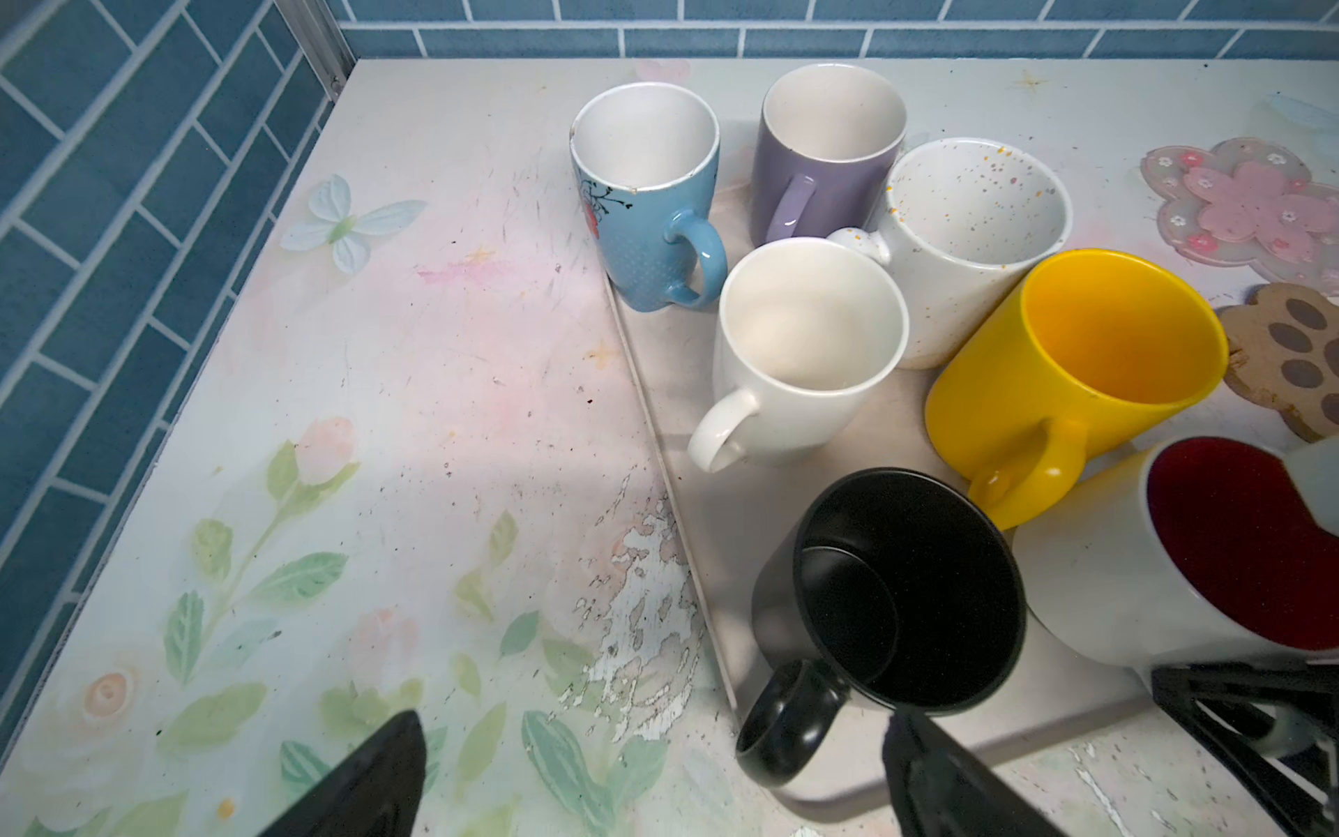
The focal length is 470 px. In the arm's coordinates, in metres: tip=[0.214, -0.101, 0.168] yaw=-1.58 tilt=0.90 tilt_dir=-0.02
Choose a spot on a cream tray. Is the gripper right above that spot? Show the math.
Cream tray: at (732, 536)
Spot straight below the gripper: (653, 690)
Error right in the picture ≈ 0.046 m
Error up in the picture ≈ 0.075 m
Picture right, in the arm's axes = (cos(yaw), sin(yaw)) = (cos(-1.58), sin(-1.58)) = (-0.009, -1.000)
Picture up, in the arm's axes = (-sin(yaw), cos(yaw)) = (1.000, -0.009)
Move = error right × picture right + error up × picture up = 0.046 × (-0.009, -1.000) + 0.075 × (1.000, -0.009) = (0.075, -0.047) m
Goal = tip + move = (0.214, -0.101) + (0.075, -0.047) = (0.289, -0.148) m
Length of the move = √(0.075² + (-0.047)²) = 0.089 m
Lined up (within 0.02 m)? 0.089 ≥ 0.02, so no
